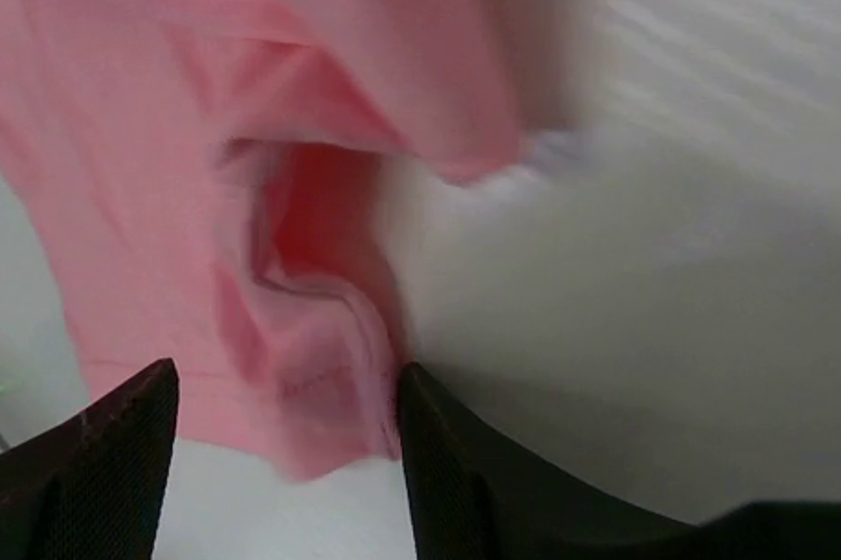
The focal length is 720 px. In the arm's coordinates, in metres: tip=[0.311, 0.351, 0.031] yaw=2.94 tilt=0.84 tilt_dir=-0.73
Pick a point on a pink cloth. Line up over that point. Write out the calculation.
Pink cloth: pixel (318, 309)
Going straight down, the gripper lands at: (307, 366)
Offset right in the picture ≈ 0.001 m
Offset up in the picture ≈ 0.014 m
Picture right, in the arm's axes = (cos(yaw), sin(yaw)) = (cos(2.94), sin(2.94)) = (-0.980, 0.200)
Picture up, in the arm's axes = (-sin(yaw), cos(yaw)) = (-0.200, -0.980)
Move = offset right × picture right + offset up × picture up = 0.001 × (-0.980, 0.200) + 0.014 × (-0.200, -0.980) = (-0.004, -0.014) m
New position = tip + move = (0.311, 0.351) + (-0.004, -0.014) = (0.307, 0.337) m
Length of the move = √((-0.004)² + (-0.014)²) = 0.015 m
Lined up already (within 0.02 m)? 0.015 < 0.02, so yes
